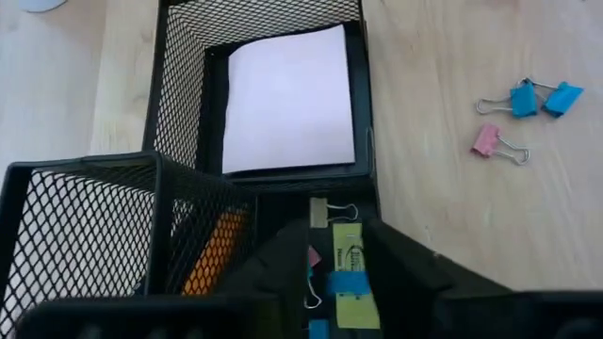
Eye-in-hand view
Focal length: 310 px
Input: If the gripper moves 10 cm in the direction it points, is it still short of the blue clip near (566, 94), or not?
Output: No.
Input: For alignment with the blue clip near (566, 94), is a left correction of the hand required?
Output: No.
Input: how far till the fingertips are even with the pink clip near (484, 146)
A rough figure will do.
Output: That'd be 5 cm.
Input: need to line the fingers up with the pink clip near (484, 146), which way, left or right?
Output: Right, judging by the image.
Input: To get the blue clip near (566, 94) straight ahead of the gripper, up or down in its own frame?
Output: Move the gripper up.
